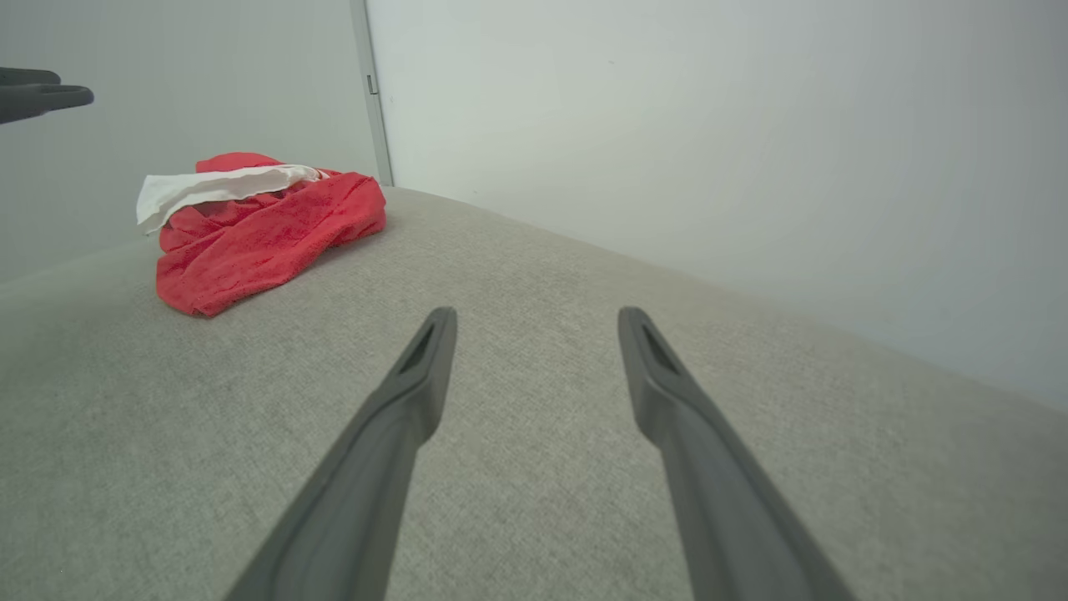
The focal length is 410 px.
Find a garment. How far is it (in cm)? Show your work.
Location: (239, 244)
Edge pixels: (157, 281), (374, 179)
Span in pixels = sqrt((374 - 157)^2 + (281 - 179)^2) = 240 px
Actual span ≈ 18.8 cm
Depth = focal length * actual span / span in pixels = 410 * 18.8 / 240 = 32.1 cm
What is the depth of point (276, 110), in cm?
71.9
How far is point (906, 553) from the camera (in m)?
0.144
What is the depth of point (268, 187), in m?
0.348
